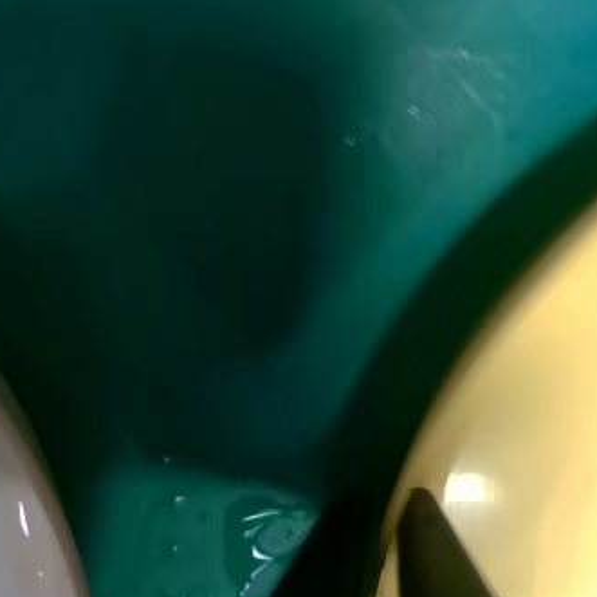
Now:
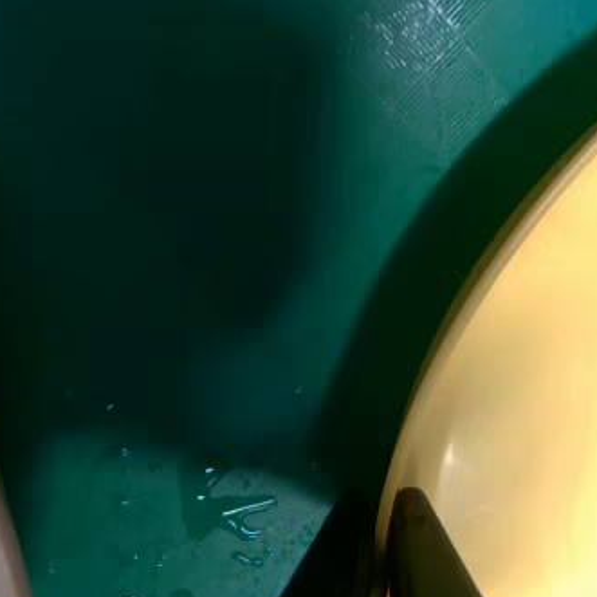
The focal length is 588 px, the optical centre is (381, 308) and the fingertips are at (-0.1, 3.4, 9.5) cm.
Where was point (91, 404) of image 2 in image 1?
[133, 433]
